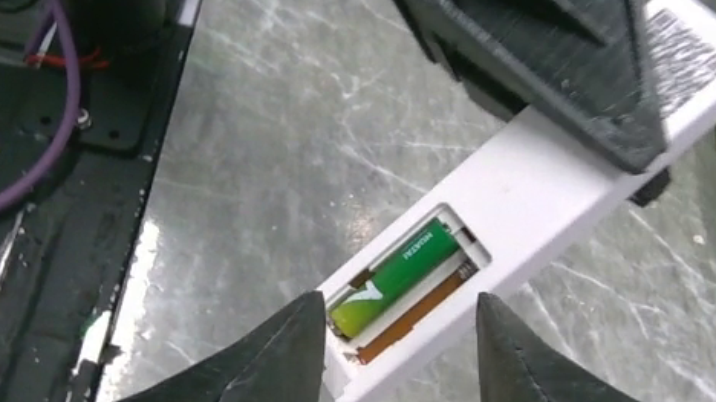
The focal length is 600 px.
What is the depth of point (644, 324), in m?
0.463
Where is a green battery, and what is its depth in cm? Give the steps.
Position in the image: (433, 245)
Endpoints: (335, 327), (448, 231)
Size in pixels = √((448 − 335)² + (327 − 231)²) = 148 px
Physical size ≈ 4.3 cm
Distance from the camera = focal length × physical size / size in pixels = 600 × 4.3 / 148 = 17.4 cm
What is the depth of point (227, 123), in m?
0.422
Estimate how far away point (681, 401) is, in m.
0.446
